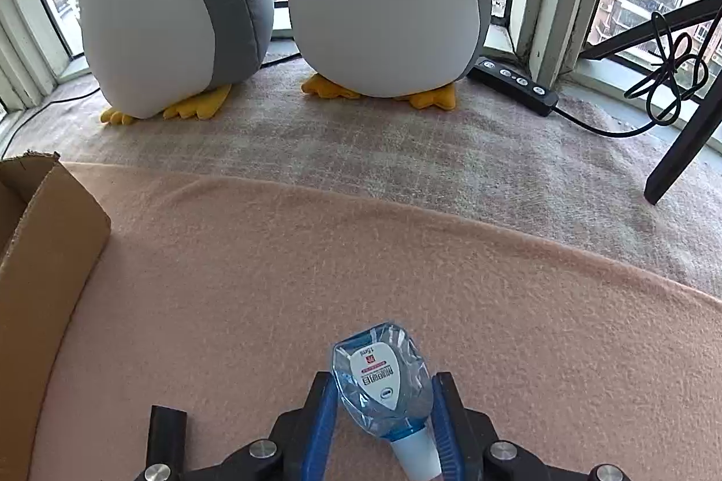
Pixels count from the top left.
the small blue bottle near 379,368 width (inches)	1.1
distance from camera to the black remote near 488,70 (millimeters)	213
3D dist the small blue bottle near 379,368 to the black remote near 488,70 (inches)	8.8
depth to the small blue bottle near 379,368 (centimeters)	11.3
